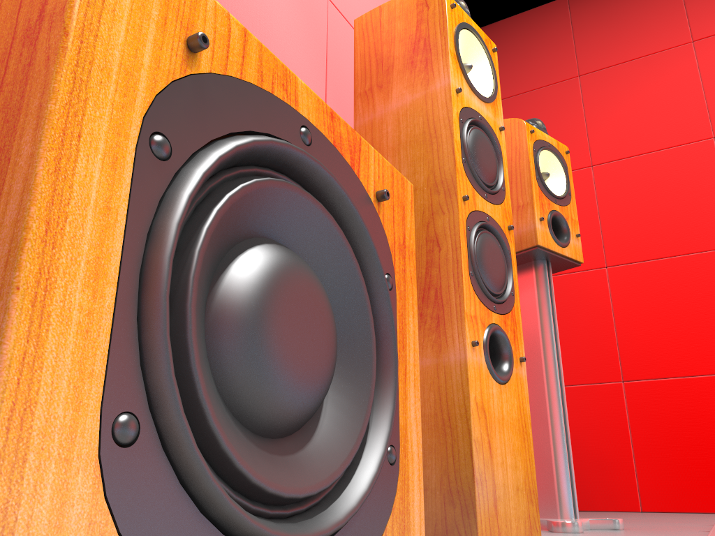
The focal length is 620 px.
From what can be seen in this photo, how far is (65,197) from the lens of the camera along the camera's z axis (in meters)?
0.25

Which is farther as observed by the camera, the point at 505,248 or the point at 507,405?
the point at 505,248

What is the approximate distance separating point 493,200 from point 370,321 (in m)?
0.74

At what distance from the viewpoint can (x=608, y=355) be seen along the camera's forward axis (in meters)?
2.60

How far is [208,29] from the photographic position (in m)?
0.35

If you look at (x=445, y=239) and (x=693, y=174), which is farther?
(x=693, y=174)

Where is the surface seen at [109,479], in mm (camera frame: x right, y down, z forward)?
(-99, 85, 248)

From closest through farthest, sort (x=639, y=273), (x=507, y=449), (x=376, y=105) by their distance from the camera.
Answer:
(x=507, y=449)
(x=376, y=105)
(x=639, y=273)

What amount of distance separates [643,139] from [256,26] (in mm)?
1999

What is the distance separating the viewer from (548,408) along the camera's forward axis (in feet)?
4.79

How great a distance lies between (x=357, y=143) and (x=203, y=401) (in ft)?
0.88

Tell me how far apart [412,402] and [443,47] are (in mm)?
829

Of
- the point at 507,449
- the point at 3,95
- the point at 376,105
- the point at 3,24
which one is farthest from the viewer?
the point at 376,105

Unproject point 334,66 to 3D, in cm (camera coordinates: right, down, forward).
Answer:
(-7, -60, 185)

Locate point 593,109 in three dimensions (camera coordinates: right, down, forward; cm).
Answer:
(113, -76, 296)

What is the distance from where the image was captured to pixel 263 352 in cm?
34

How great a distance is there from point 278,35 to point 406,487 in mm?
1392

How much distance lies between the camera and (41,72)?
266 millimetres

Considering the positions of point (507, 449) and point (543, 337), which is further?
point (543, 337)

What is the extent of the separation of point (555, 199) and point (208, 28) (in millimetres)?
1391

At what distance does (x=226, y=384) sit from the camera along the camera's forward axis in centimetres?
34

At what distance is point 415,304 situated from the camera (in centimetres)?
54

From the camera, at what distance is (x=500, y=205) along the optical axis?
116cm
